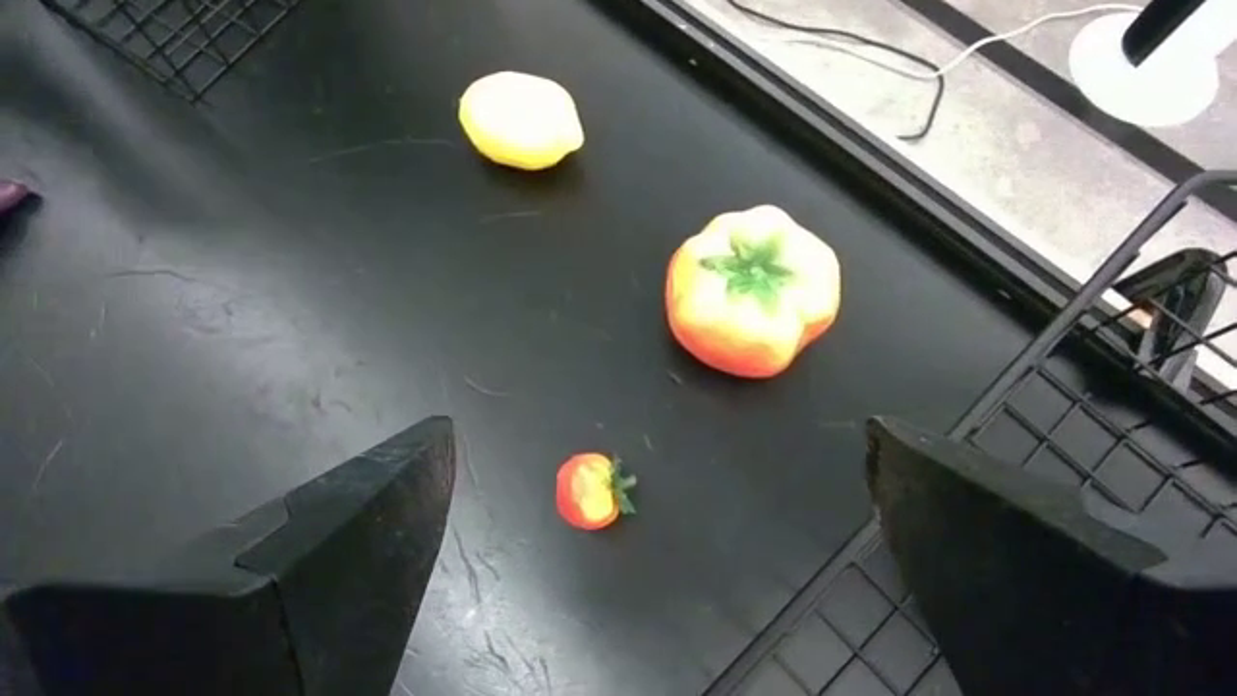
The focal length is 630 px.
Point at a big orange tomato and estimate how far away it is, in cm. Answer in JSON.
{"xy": [752, 290], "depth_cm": 27.7}
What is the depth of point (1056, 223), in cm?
126.7
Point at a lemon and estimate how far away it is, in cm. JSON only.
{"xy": [520, 118], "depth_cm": 33.5}
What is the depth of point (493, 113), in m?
0.339
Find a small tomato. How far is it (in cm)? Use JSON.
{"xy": [588, 490], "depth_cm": 28.2}
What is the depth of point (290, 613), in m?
0.062
